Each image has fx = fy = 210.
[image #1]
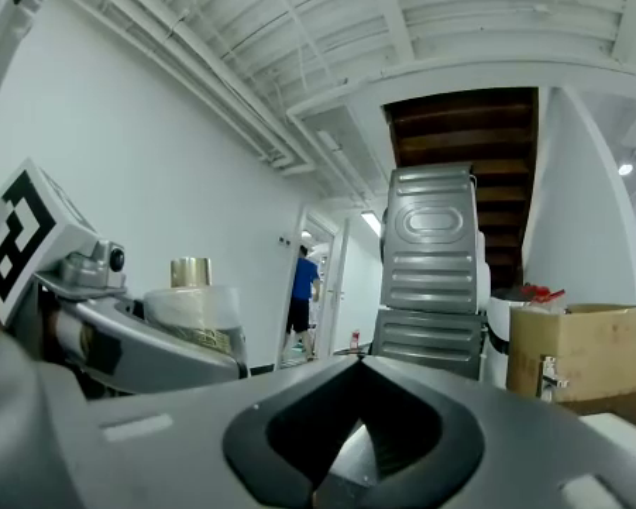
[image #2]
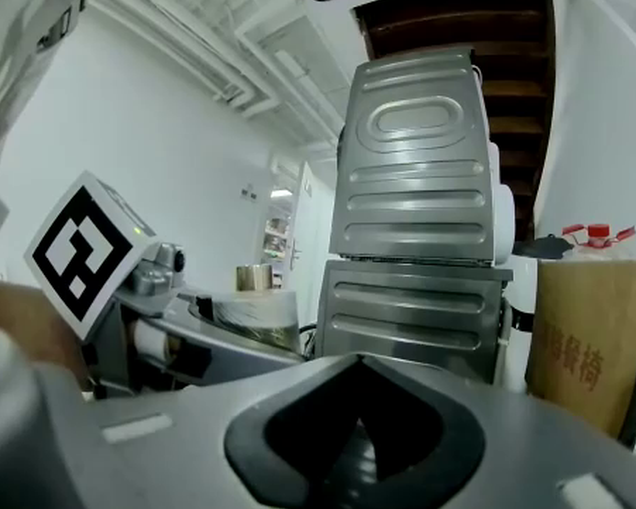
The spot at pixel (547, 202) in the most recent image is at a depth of 3.5ft.
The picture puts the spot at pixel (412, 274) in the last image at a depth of 1.6ft.
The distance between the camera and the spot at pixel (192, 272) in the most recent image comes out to 5.4ft.
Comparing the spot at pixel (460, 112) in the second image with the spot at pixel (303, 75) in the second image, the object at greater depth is the spot at pixel (303, 75) in the second image.
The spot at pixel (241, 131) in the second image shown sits 6.1ft from the camera.
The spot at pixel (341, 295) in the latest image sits 1.9ft from the camera.
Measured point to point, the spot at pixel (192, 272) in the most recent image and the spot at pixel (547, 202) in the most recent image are 9.6ft apart.
